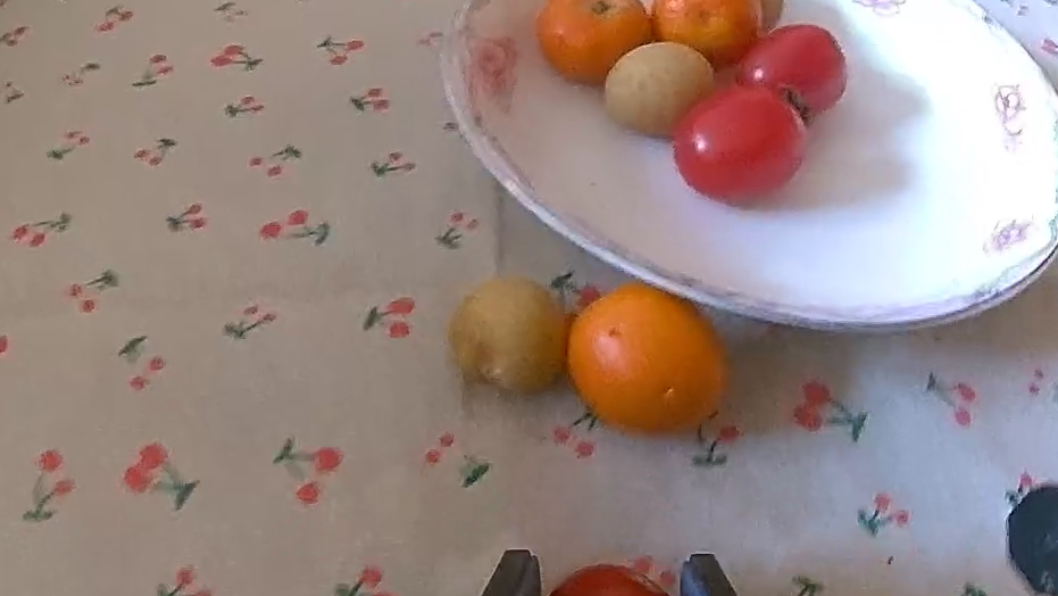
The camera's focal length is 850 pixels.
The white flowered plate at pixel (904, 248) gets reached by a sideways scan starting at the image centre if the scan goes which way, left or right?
right

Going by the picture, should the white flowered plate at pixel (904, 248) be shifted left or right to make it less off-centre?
left

